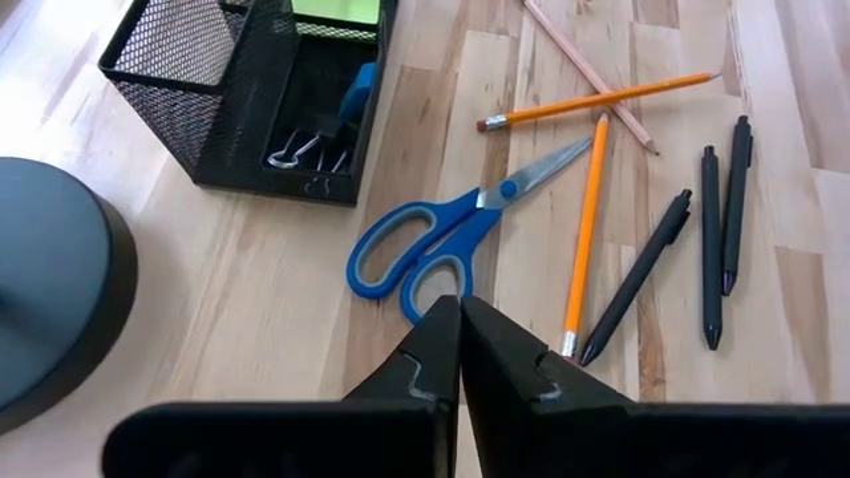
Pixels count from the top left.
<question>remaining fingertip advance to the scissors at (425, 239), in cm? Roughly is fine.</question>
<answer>Approx. 15 centimetres.</answer>
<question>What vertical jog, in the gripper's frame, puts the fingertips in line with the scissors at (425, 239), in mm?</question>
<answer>Down: 31 millimetres.</answer>
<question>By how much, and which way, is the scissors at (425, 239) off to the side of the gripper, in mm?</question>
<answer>Left: 12 millimetres.</answer>
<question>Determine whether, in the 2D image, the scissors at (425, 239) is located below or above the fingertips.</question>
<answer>Above.</answer>
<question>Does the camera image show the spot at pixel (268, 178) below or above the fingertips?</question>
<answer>Above.</answer>
